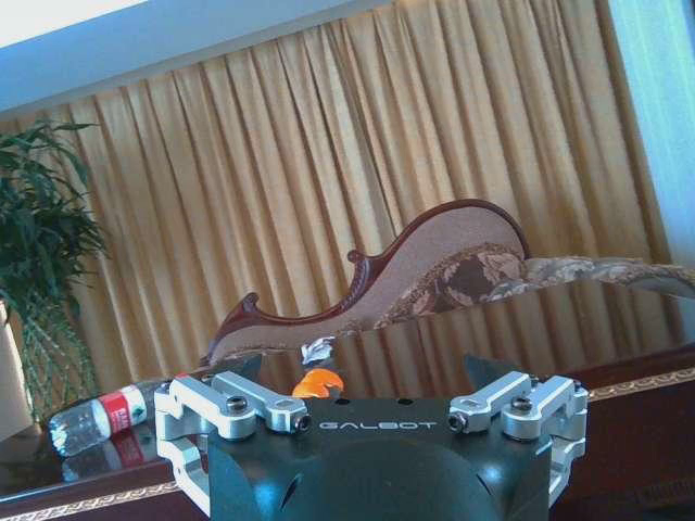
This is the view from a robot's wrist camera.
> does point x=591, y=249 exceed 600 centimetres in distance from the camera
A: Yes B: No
B
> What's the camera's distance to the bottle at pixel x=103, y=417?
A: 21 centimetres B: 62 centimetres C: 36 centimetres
B
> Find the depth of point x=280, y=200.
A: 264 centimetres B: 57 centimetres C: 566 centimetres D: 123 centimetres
A
